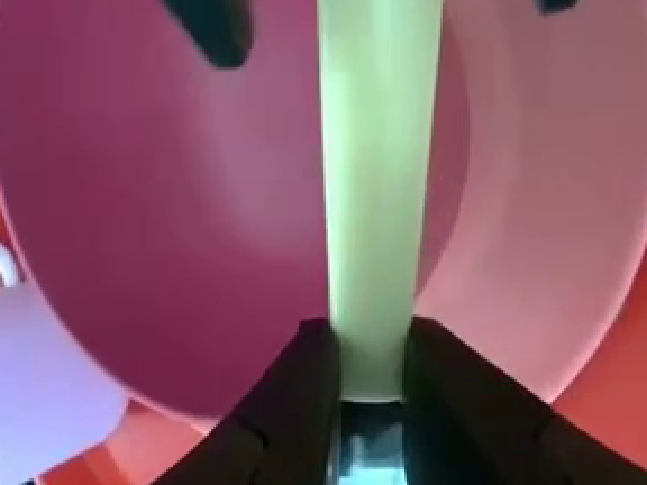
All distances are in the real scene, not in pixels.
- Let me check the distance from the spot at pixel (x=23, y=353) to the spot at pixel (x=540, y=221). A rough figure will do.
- 0.21 m
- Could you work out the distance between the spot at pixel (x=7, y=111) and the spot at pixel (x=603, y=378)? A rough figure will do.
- 0.19 m
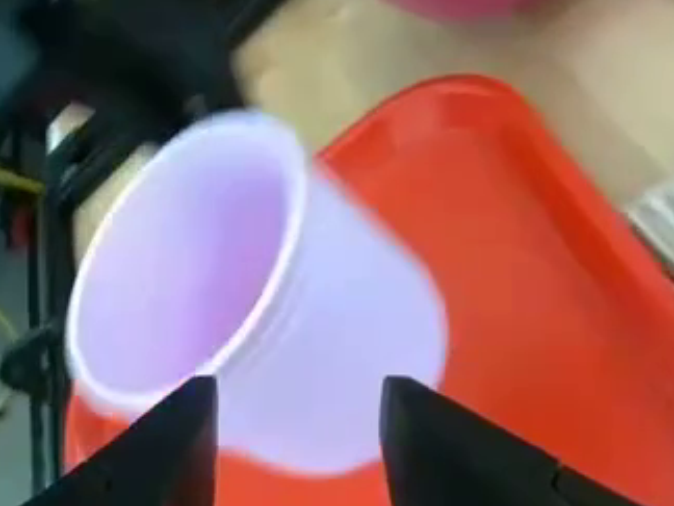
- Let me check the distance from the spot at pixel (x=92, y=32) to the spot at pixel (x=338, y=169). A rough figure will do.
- 0.22 m
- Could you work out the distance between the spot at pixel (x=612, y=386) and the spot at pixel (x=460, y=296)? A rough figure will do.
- 0.08 m
